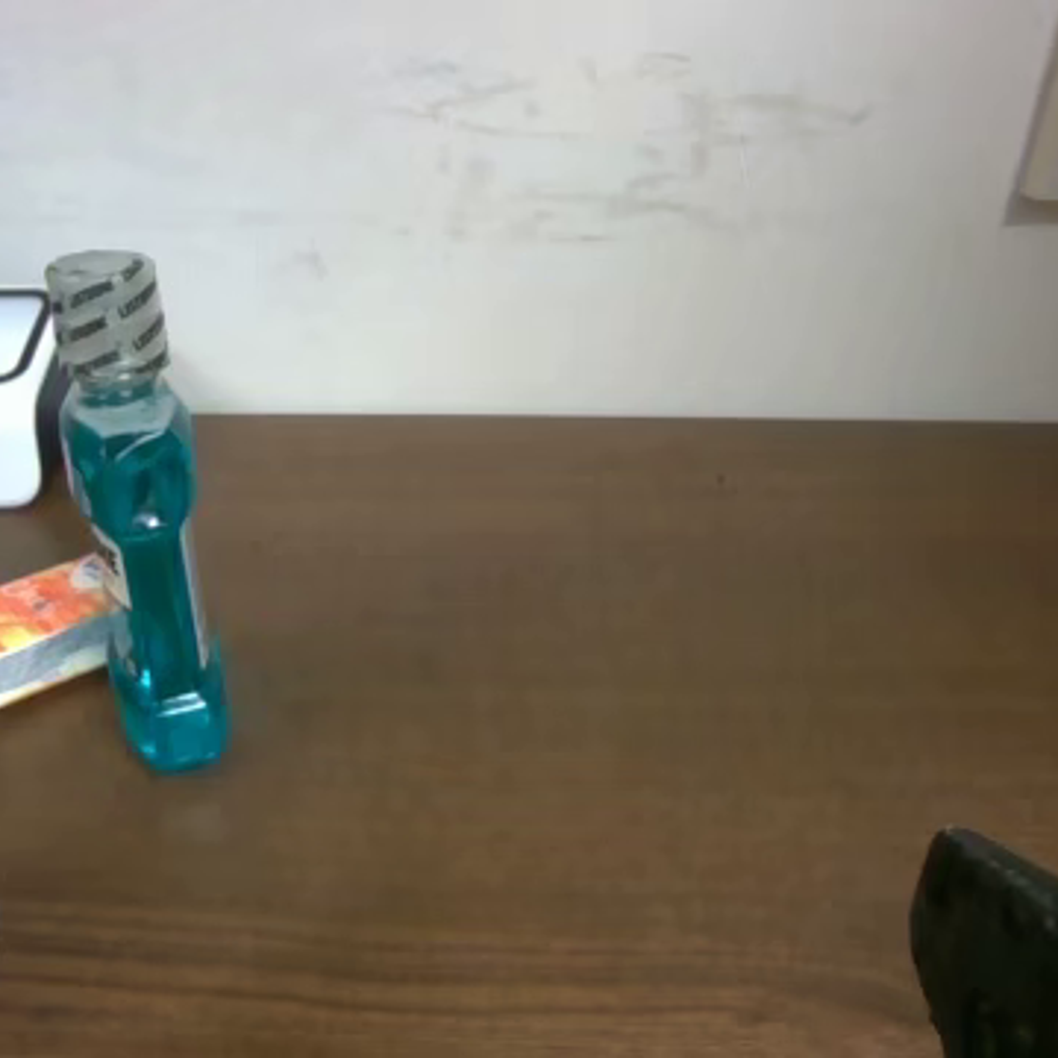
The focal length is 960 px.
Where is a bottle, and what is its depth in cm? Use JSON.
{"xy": [124, 421], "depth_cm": 27.9}
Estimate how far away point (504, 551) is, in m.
0.477
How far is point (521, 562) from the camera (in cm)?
46.8
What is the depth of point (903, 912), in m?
0.290
